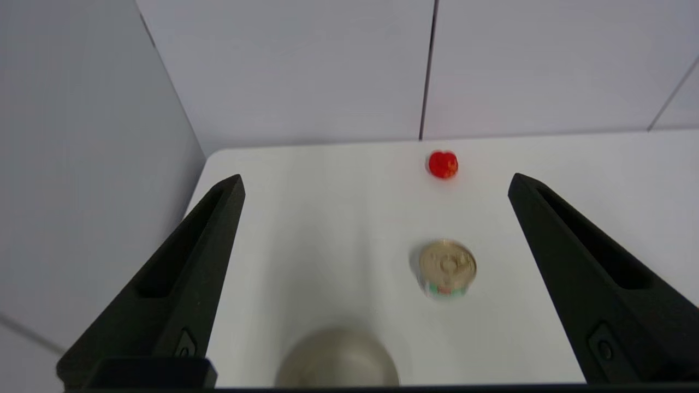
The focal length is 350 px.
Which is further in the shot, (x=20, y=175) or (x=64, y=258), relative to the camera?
(x=64, y=258)

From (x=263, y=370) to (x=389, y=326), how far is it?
0.468 ft

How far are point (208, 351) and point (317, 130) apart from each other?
37.8 centimetres

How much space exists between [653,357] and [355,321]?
359mm

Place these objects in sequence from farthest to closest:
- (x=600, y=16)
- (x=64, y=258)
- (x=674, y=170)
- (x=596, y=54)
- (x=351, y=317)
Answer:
(x=674, y=170) → (x=596, y=54) → (x=600, y=16) → (x=351, y=317) → (x=64, y=258)

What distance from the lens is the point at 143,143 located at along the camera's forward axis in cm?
45.9

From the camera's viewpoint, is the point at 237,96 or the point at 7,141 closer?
the point at 7,141

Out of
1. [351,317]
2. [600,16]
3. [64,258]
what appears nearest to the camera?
[64,258]

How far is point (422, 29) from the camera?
479 mm

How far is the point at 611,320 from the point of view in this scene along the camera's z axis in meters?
0.074

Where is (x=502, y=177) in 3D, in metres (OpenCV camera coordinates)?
(0.231, -0.038, 0.552)

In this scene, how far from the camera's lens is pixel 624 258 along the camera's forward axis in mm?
82

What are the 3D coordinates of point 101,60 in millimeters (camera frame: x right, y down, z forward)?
(-278, -154, 383)

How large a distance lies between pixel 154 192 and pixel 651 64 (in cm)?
74.5

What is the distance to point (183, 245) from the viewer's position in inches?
3.51

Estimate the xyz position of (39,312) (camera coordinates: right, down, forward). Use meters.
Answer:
(-0.267, 0.094, 0.296)

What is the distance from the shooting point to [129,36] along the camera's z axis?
0.433 metres

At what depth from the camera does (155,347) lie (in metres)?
0.063

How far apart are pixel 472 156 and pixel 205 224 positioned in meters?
0.548

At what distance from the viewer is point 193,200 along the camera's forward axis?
21.53 inches

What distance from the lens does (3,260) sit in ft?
0.880

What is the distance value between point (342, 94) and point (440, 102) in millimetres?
159

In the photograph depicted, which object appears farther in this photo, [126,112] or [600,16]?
[600,16]
